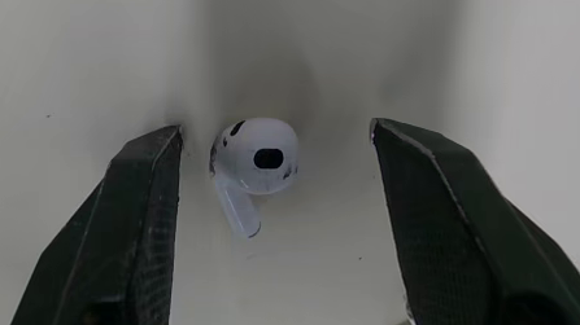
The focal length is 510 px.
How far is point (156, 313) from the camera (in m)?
0.073
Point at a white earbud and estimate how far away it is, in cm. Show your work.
Location: (254, 154)
Edges: (213, 145), (280, 190)
Span in the image = sqrt((280 - 213)^2 + (190 - 145)^2) = 81 px
True span ≈ 1.6 cm
Depth = focal length * true span / span in the image = 510 * 1.6 / 81 = 10.1 cm
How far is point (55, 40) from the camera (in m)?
0.093
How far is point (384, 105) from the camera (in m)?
0.105
